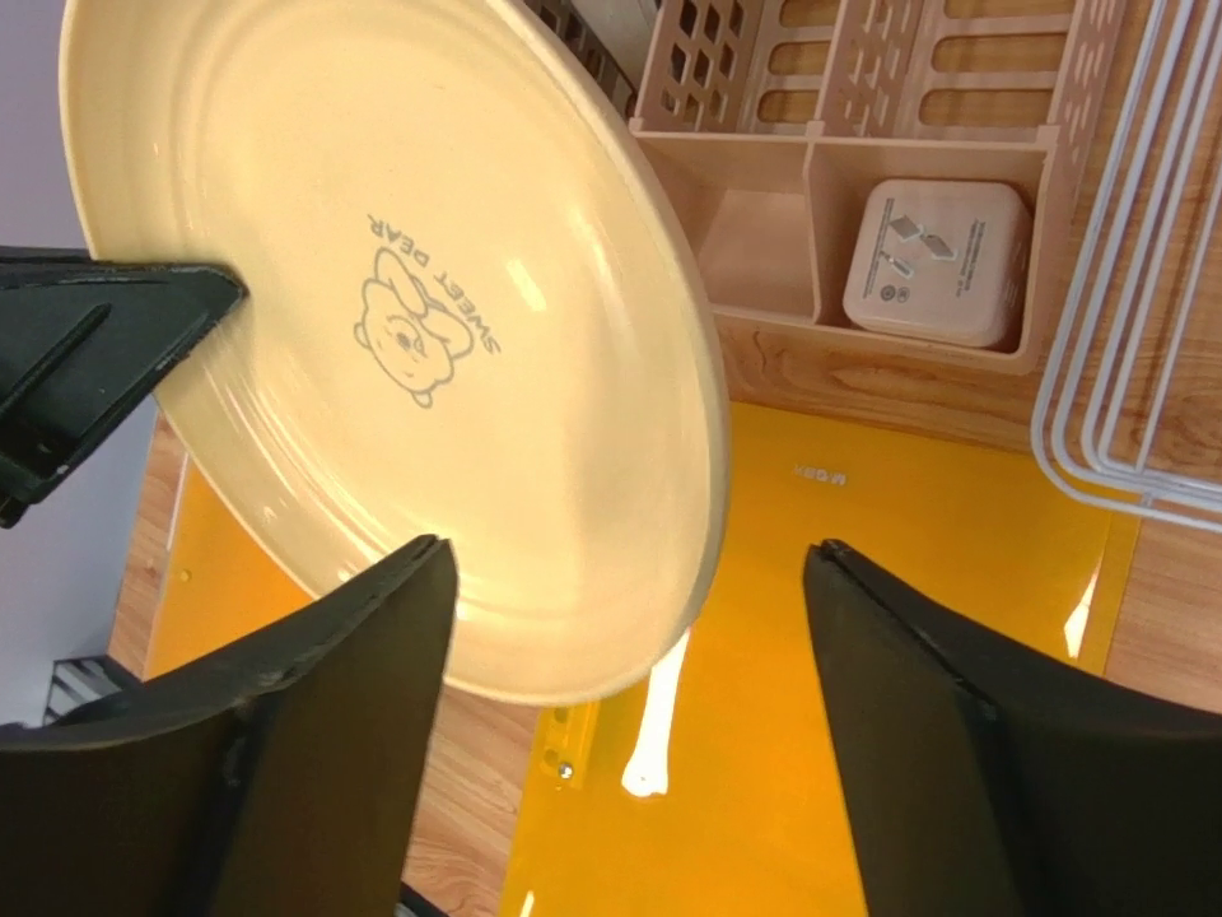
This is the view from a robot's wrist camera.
Estimate the small white box's real width, not how big it looks in the image. Report lengths in cm. Just the number.
6.0
Give me the direct distance from the small white box @ (940, 259) to the plate @ (453, 383). Report lengths in cm. Just the number.
19.5
Give me the depth of the small white box. Report lengths in cm. Just the number.
30.1
